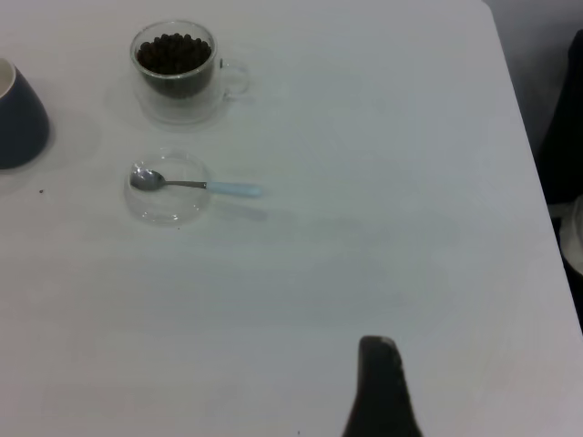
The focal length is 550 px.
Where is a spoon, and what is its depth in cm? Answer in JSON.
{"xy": [144, 179], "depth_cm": 55.9}
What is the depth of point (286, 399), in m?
0.458
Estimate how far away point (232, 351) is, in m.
0.478
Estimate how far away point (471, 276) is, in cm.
52.1
